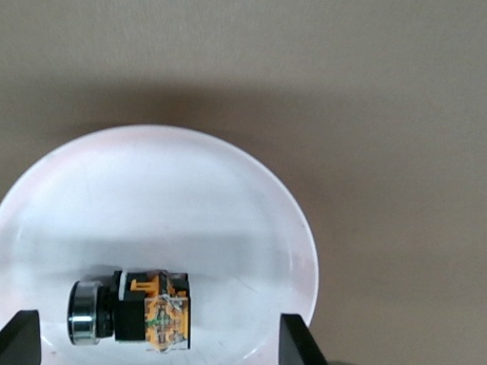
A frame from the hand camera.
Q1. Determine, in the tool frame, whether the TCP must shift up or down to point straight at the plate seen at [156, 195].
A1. up

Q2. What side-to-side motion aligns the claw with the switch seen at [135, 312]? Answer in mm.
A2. left 18

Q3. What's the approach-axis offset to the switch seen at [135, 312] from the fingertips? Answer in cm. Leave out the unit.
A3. 5.0

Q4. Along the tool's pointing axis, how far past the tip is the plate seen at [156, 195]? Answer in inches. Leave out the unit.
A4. 2.7

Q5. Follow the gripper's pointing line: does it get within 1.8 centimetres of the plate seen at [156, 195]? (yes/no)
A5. No

